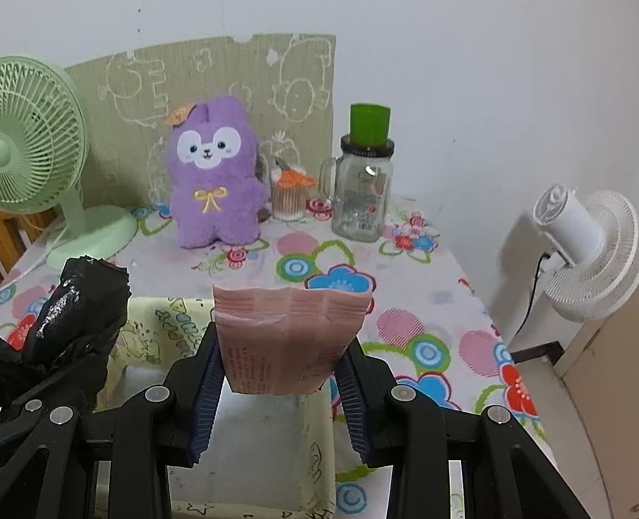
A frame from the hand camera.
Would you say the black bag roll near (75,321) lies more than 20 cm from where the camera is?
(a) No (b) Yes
a
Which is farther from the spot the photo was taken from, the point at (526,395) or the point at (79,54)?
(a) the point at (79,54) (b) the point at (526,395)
a
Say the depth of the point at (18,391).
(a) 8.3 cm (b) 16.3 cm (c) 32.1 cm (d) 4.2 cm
a
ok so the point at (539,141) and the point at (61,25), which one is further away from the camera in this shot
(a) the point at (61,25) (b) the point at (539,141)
b
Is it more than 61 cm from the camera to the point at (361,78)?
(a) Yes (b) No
b
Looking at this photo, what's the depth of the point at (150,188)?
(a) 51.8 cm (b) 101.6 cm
a
